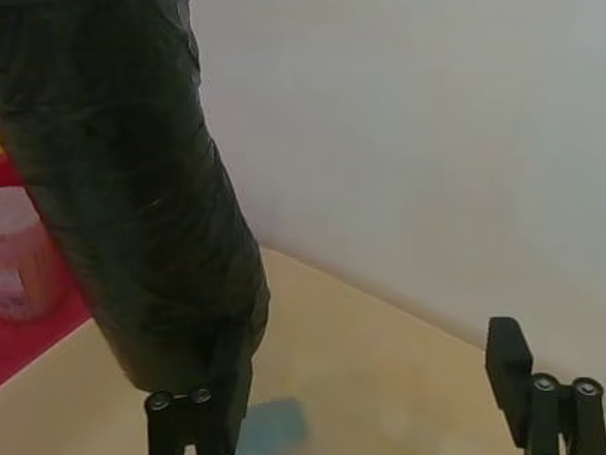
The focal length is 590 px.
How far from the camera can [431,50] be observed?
273 millimetres

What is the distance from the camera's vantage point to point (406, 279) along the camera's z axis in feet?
1.156

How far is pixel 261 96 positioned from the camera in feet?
1.124

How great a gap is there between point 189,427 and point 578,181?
211mm

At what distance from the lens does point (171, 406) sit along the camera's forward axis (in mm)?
147

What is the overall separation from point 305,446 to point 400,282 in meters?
0.113

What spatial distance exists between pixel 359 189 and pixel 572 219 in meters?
0.117

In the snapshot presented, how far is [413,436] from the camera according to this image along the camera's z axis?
35.6cm

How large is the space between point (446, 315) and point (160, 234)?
0.249m

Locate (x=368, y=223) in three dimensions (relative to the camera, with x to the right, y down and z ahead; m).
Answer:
(0.039, -0.002, 0.347)

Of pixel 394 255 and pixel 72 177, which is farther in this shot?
pixel 394 255

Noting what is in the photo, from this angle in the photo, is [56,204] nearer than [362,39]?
Yes

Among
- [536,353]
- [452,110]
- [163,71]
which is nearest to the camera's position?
[163,71]

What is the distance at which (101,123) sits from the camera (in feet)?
0.377

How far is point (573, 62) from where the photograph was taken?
0.794 feet

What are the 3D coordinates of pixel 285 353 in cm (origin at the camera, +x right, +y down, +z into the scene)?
(-1.1, 8.4, 39.6)

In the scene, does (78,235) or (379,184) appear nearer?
(78,235)

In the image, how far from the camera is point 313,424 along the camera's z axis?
0.365m

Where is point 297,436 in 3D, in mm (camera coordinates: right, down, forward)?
(-3, 126, 359)

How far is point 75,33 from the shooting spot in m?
0.104

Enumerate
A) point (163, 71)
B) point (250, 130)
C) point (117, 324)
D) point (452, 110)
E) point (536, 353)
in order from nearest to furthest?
1. point (163, 71)
2. point (117, 324)
3. point (452, 110)
4. point (536, 353)
5. point (250, 130)

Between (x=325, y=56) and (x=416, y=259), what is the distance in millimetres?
127

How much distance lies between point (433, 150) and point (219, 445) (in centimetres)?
20.5
